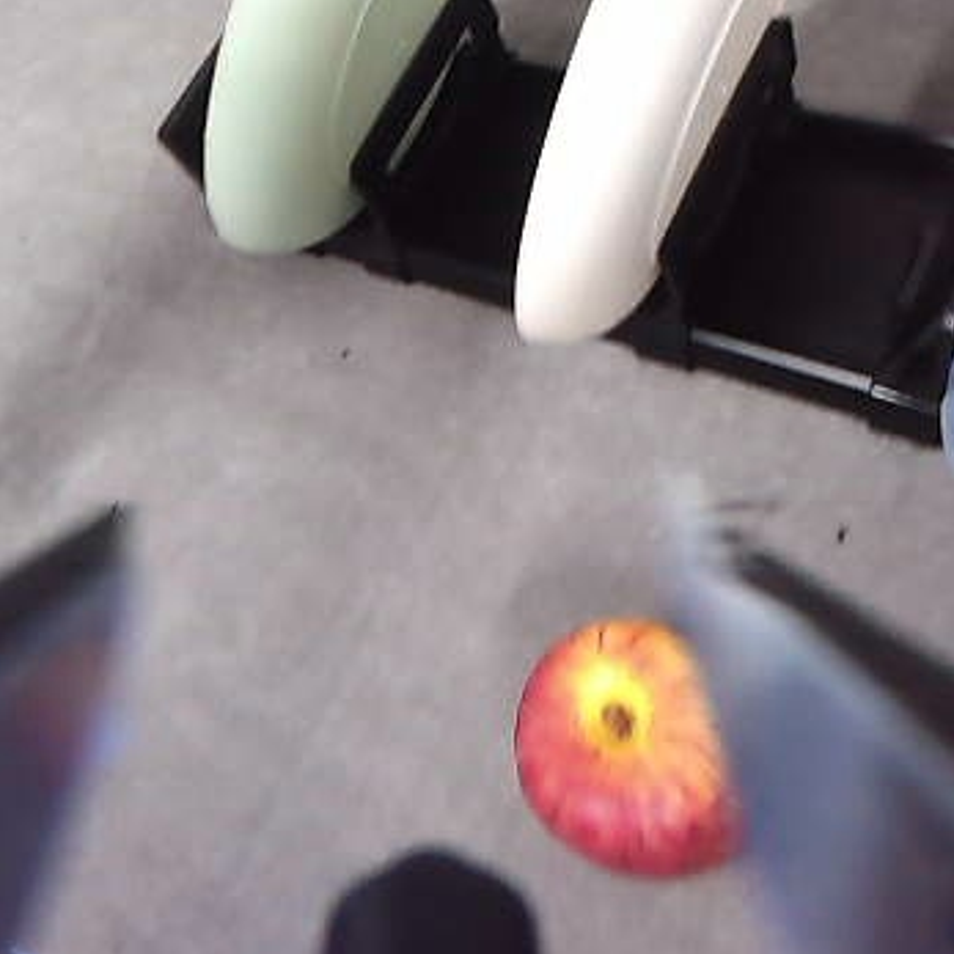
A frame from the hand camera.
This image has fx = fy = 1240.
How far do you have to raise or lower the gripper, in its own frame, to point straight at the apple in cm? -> Moving 17.6 cm down aligns it.
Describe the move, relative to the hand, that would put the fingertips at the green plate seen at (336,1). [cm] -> Move the gripper 2.5 cm to the left, 1.5 cm up and 31.1 cm forward.
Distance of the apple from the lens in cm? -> The apple sits about 35.6 cm away.
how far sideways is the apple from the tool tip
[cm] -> 6.1 cm to the right.
